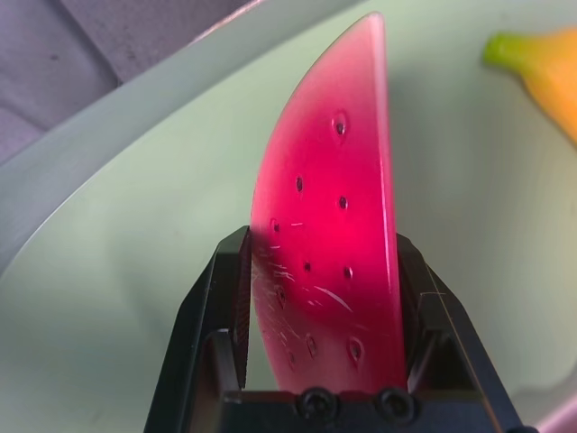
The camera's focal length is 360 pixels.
Next: the watermelon wedge seen at <334, 207> or the surface at <504, 327>, which is closer to the camera?

the watermelon wedge seen at <334, 207>

What's the 3D distance the surface at <508, 319> to the watermelon wedge seen at <334, 207>? (in cm)

11 cm

I'm wondering how far the surface at <504, 327> is from the surface at <557, 249>. (in cm)

4 cm

How far apart are the surface at <123, 376> and the surface at <86, 287> in real space, point to point? (in cm)

4 cm

Looking at this photo, what's the depth of the surface at <557, 249>? (in cm)

15 cm

which is nearer, the surface at <86, 287> or the surface at <575, 339>

the surface at <86, 287>

Measure the straight-line distance from the surface at <575, 339> to the surface at <125, 223>. (in cm)

19 cm

